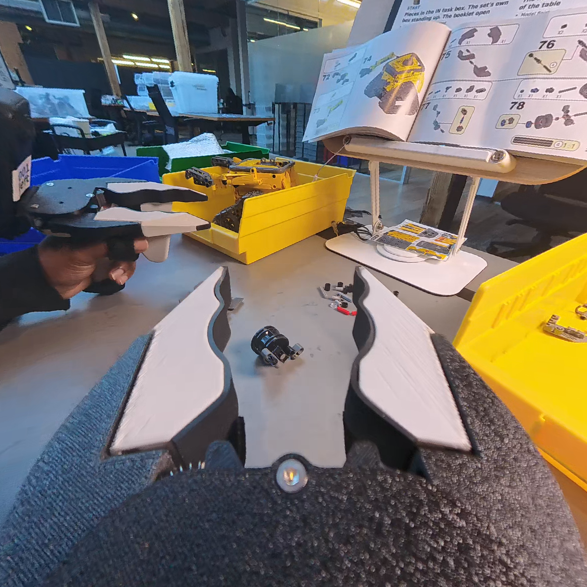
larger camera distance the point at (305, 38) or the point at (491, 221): the point at (305, 38)
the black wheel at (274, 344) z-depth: 9.9 in
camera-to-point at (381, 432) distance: 2.6 in
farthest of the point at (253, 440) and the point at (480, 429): the point at (253, 440)
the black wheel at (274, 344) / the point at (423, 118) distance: 12.7 in
